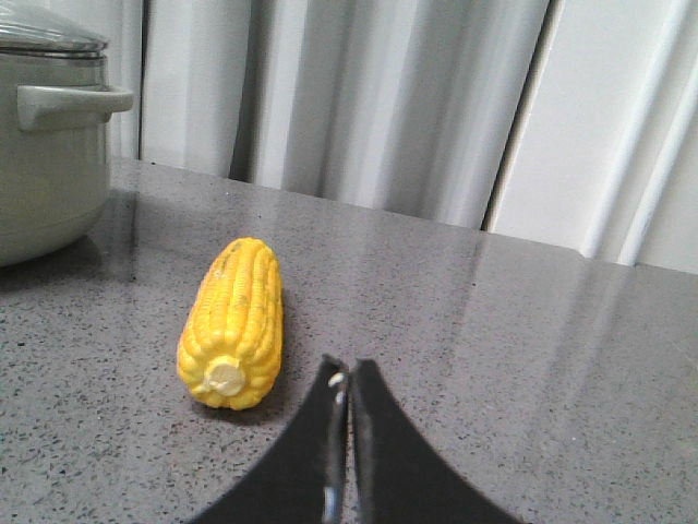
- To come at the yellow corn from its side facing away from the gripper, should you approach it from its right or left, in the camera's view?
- Left.
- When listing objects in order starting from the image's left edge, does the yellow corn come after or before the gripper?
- Before.
